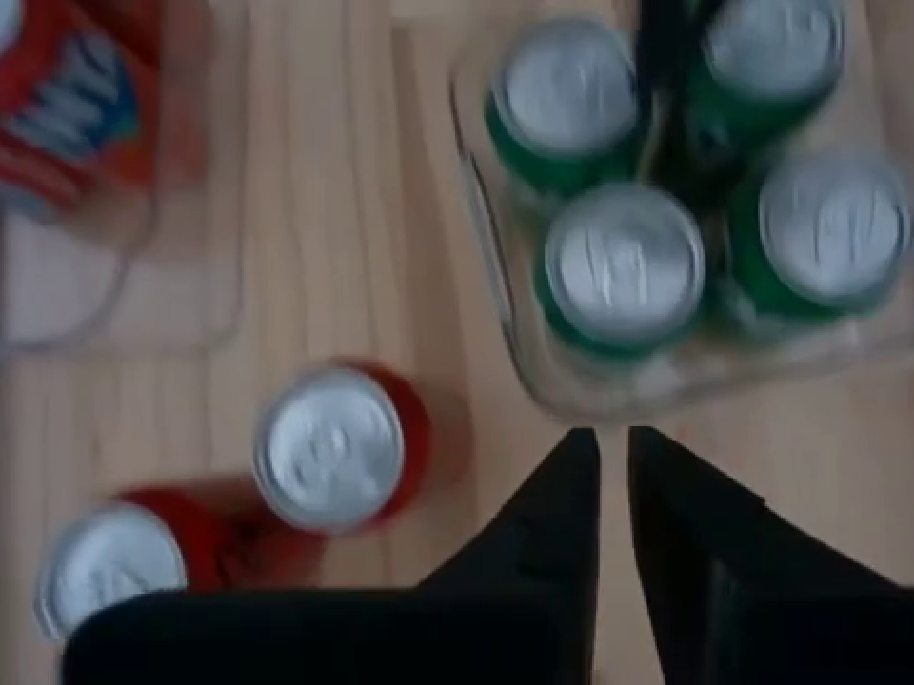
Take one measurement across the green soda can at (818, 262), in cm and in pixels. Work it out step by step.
True size ≈ 5.7 cm
Opposite edges: (786, 162), (836, 318)
Apparent size = sqrt((836 - 786)^2 + (318 - 162)^2) = 164 px
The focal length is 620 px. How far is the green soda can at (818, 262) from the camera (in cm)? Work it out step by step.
Distance = focal length * true size / apparent size = 620 * 5.7 / 164 = 21.5 cm
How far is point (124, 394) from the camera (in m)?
0.342
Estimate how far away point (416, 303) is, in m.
0.341
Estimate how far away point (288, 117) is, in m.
0.359
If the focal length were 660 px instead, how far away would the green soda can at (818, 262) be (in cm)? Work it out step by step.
Distance = focal length * true size / apparent size = 660 * 5.7 / 164 = 22.9 cm
